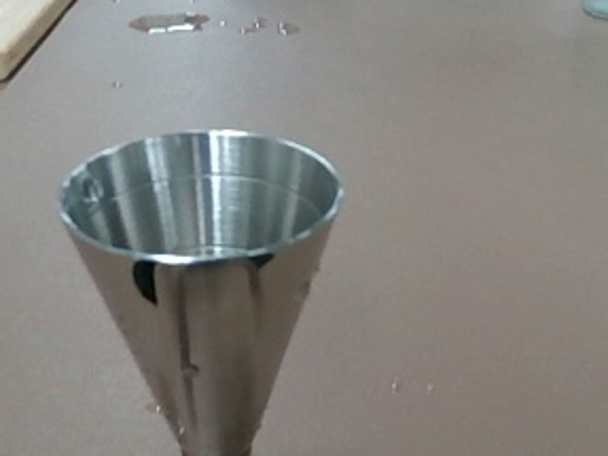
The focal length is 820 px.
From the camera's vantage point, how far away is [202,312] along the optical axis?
126mm

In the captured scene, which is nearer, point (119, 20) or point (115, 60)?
point (115, 60)

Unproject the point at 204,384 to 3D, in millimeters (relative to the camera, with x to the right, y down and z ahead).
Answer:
(-17, 27, 138)

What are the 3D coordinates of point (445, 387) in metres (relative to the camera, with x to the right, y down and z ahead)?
(0.046, 0.052, 0.268)

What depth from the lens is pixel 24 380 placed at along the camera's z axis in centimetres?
26.6

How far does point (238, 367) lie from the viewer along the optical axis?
0.137 m

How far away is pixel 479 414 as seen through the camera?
0.842 ft

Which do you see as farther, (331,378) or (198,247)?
(331,378)

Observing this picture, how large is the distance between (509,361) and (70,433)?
0.477 ft

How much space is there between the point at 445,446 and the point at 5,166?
10.68 inches

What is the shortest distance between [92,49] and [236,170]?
0.465 metres

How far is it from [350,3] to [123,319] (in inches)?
24.50

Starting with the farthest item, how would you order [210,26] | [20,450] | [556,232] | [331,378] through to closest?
1. [210,26]
2. [556,232]
3. [331,378]
4. [20,450]

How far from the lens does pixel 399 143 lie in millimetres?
446

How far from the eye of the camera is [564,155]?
43.5 centimetres

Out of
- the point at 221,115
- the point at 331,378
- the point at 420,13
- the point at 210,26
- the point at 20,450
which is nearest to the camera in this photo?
the point at 20,450

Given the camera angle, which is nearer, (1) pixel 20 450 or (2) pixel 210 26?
(1) pixel 20 450

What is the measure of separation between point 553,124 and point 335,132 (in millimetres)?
128

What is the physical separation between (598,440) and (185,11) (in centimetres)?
52.9

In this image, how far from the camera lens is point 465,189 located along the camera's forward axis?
397 mm

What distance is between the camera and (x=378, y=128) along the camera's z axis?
464 millimetres

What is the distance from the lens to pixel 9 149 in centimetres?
42.9

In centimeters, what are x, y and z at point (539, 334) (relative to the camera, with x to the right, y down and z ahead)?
(8.4, 3.8, 29.4)
